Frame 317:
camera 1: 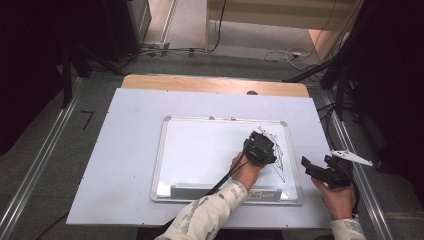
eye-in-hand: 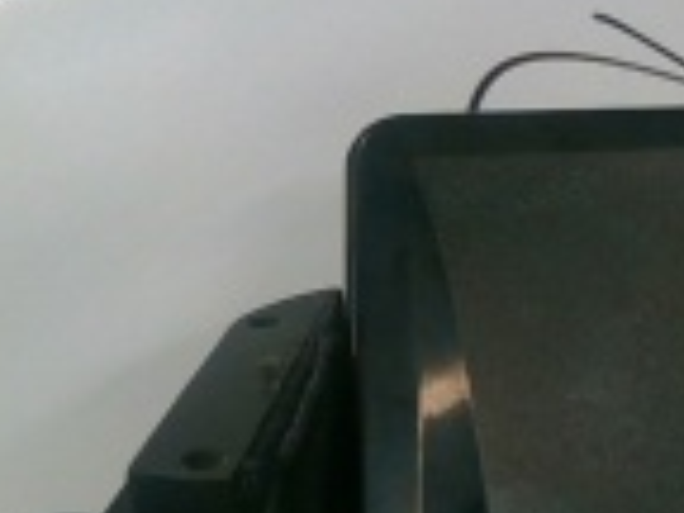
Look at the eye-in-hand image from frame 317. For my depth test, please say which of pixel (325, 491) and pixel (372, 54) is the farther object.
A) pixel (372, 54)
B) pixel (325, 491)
A
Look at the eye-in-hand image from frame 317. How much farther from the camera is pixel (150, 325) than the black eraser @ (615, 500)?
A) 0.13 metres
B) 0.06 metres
B
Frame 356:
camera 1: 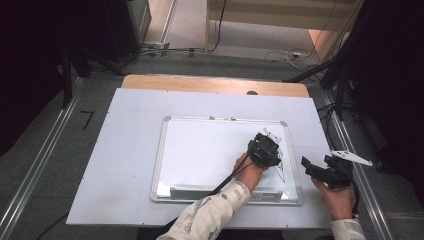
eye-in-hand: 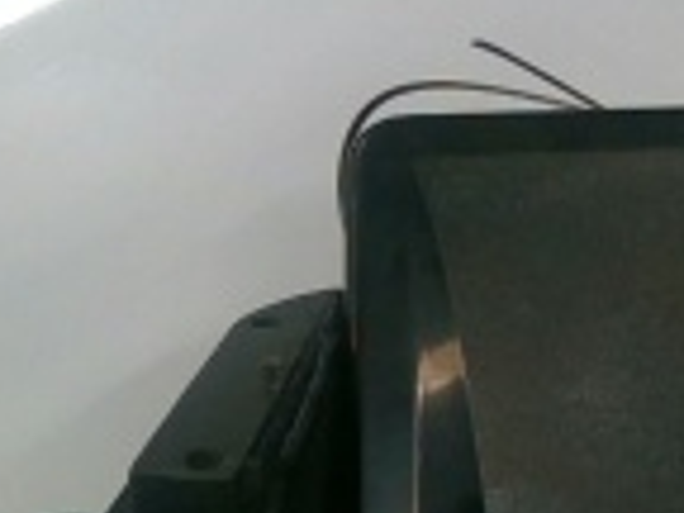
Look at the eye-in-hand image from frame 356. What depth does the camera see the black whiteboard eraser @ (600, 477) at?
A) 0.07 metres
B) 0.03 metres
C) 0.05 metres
A
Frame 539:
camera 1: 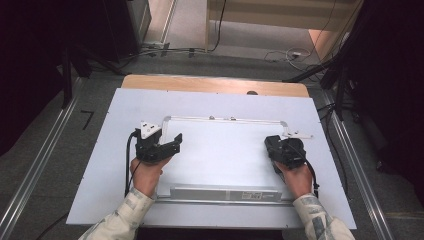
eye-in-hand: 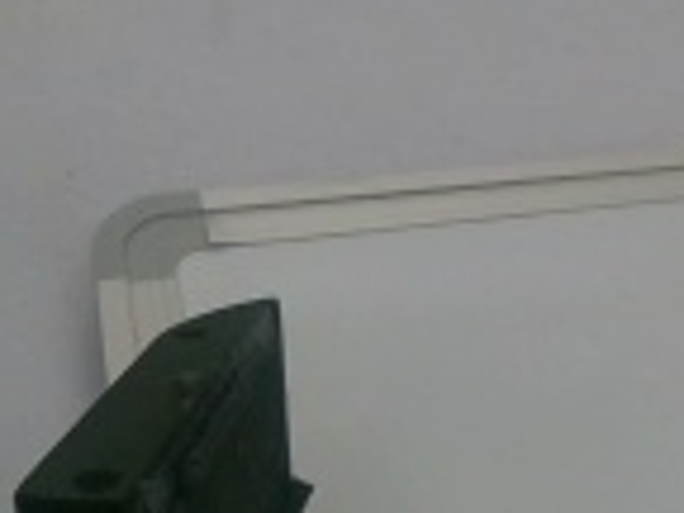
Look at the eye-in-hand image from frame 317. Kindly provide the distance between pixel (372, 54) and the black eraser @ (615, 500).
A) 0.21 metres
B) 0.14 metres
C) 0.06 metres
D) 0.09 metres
D
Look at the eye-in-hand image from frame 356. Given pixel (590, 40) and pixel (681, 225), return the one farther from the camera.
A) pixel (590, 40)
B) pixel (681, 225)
A
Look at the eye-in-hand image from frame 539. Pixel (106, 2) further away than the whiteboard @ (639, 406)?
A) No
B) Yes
B
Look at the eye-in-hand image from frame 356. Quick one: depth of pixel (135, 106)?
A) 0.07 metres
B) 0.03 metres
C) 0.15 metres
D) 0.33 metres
C
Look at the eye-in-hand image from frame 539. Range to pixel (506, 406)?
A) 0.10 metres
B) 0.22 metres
B
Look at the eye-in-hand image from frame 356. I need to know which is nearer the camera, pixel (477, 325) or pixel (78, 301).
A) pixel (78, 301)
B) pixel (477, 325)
B
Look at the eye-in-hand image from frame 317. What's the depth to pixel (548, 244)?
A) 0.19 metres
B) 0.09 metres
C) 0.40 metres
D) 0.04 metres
B
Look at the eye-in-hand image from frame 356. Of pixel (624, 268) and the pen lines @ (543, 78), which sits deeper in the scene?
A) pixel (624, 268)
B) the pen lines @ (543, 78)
B
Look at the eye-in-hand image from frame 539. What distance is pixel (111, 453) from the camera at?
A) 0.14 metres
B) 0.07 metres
B
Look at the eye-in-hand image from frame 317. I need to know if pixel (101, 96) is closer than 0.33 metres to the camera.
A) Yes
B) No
A
